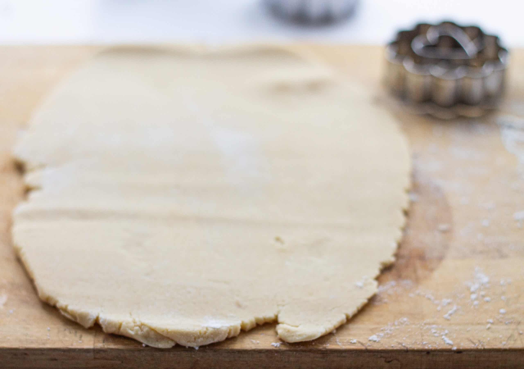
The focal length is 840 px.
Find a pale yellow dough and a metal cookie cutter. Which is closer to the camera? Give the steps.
Pale yellow dough: at (210, 195), depth ~ 44.1 cm
Metal cookie cutter: at (447, 70), depth ~ 50.9 cm
Compare the depths: 44.1 < 50.9
Closer to the camera: pale yellow dough
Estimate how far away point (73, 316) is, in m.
0.383
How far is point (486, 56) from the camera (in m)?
0.523
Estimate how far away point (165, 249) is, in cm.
41.1
